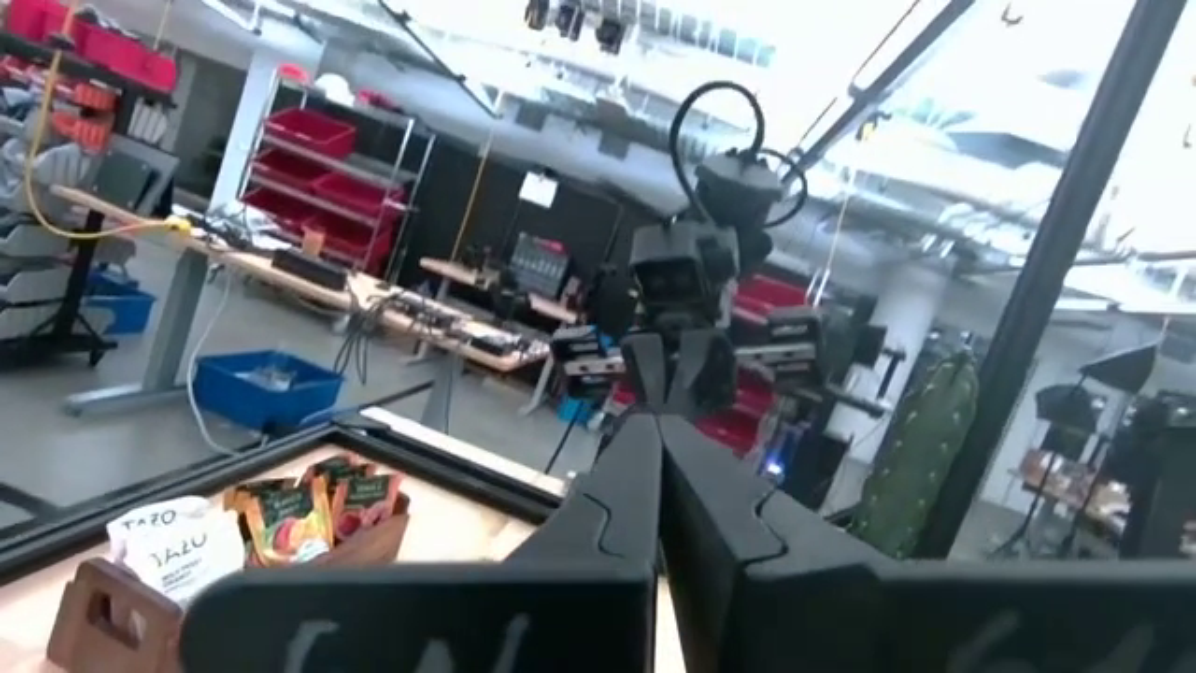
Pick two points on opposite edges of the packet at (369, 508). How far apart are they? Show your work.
Physical size: about 5.4 cm
Endpoints: (333, 508), (393, 508)
Apparent size = 393 - 333 = 60 px
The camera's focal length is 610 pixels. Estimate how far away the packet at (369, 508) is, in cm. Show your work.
Depth = focal length * physical size / apparent size = 610 * 5.4 / 60 = 54.9 cm
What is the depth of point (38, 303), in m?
2.468
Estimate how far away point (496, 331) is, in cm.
246.7
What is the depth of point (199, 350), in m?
3.044
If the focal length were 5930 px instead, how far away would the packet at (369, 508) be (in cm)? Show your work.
Depth = focal length * physical size / apparent size = 5930 * 5.4 / 60 = 533.7 cm
